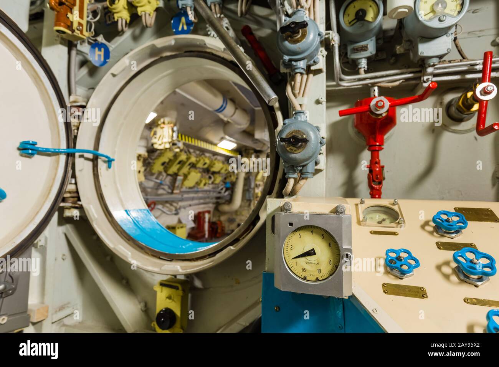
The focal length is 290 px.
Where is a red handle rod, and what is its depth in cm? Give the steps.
Position in the image: (394, 102)
Endpoints: (339, 115), (437, 85)
Span in the image = sqrt((437 - 339)^2 + (115 - 85)^2) = 102 px
Actual span: about 28.4 cm
Distance from the camera = focal length * actual span / span in the image = 290 * 28.4 / 102 = 80.7 cm
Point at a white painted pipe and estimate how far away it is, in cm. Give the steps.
Position in the image: (215, 102)
Endpoints: (185, 84), (249, 123)
Span in the image = sqrt((249 - 185)^2 + (123 - 84)^2) = 75 px
Actual span: about 52.3 cm
Distance from the camera = focal length * actual span / span in the image = 290 * 52.3 / 75 = 202.2 cm
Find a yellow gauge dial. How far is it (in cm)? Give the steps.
Position in the image: (311, 253)
Endpoints: (288, 235), (335, 271)
Span in the image = sqrt((335 - 288)^2 + (271 - 235)^2) = 59 px
Actual span: about 12.4 cm
Distance from the camera = focal length * actual span / span in the image = 290 * 12.4 / 59 = 60.9 cm
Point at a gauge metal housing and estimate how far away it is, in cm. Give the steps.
Position in the image: (344, 247)
Endpoints: (299, 212), (331, 295)
Span in the image = sqrt((331 - 299)^2 + (295 - 212)^2) = 89 px
Actual span: about 18.2 cm
Distance from the camera = focal length * actual span / span in the image = 290 * 18.2 / 89 = 59.3 cm
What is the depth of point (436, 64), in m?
0.868
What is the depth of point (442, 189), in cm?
94.7
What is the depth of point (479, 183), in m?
0.915
